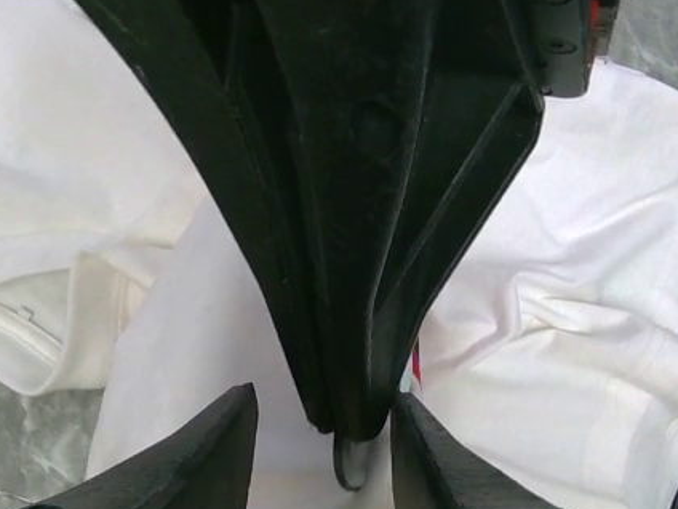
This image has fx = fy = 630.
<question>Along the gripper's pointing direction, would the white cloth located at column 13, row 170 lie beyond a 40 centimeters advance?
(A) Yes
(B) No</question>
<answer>(B) No</answer>
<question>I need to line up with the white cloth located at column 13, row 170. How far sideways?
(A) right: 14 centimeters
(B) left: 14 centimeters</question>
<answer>(B) left: 14 centimeters</answer>
